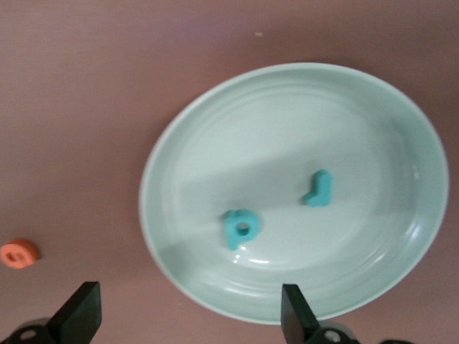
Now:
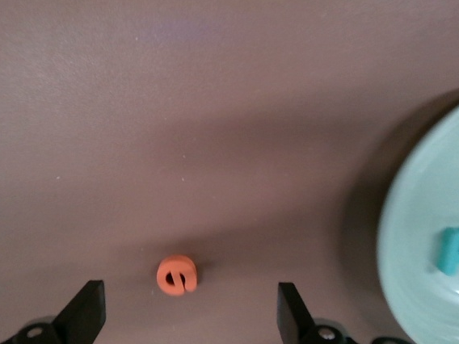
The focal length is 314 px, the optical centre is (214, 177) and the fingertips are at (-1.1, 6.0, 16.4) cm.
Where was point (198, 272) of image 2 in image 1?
[36, 250]
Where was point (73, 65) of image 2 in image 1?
out of view
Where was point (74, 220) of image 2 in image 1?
out of view
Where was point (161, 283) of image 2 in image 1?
[5, 260]
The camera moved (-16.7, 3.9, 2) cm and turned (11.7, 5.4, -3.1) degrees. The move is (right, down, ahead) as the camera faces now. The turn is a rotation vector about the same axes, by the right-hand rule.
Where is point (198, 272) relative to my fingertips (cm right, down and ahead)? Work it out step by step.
Same point in image 1: (36, 250)
Lens distortion: small
With the camera's turn undone = (36, 250) rotated by (-11.7, -5.4, 3.1) degrees = (-27, 317)
Disparity in x = -27 - 198 = -225 px
Pixels from centre = -27 - 214 = -241 px
Depth = (focal length * move right - pixels from centre * move ahead) / disparity = (314 * (-16.7) - (-241) * 2) / (-225) = (-5243.8 - (-482)) / (-225) = -4761.8 / (-225) = 21.2 cm
Right of the camera = (x - centre x) * depth / focal length = (198 - 214) * 21.2 / 314 = -1.1 cm
Down from the camera = (y - centre y) * depth / focal length = (272 - 177) * 21.2 / 314 = 6.4 cm
From the fingertips = (right, down, depth) - fingertips = (-1.1, 6.4, 21.2) - (-1.1, 6.0, 16.4) = (0.0, 0.4, 4.8) cm
Between the fingers? no
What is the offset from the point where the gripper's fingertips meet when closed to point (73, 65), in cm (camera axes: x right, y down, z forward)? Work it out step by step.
Same point in image 1: out of view, so can't triangulate
Depth by eye ≈ 17.6 cm
Right of the camera ≈ -8.0 cm
Down from the camera ≈ -6.4 cm
From the fingertips = (right, down, depth) - fingertips = (-8.0, -6.4, 17.6) - (-1.1, 6.0, 16.4) = (-6.9, -12.4, 1.2) cm
Between the fingers? no
